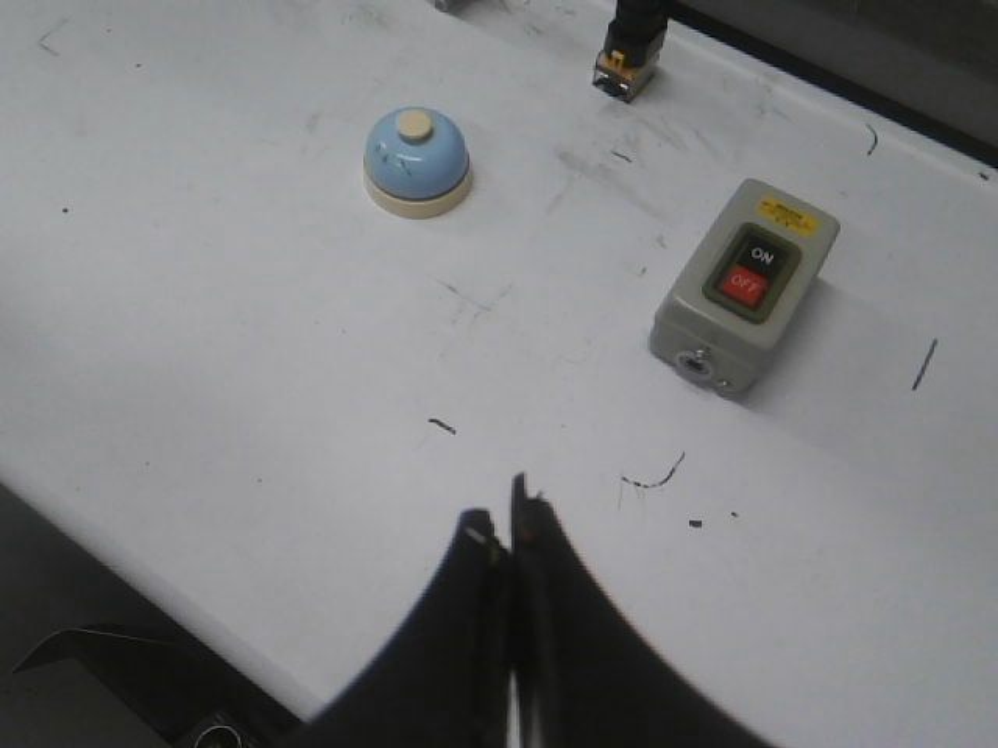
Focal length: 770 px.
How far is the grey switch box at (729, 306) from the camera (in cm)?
39.8
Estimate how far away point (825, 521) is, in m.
0.370
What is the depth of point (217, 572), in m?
0.340
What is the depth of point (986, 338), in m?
0.427
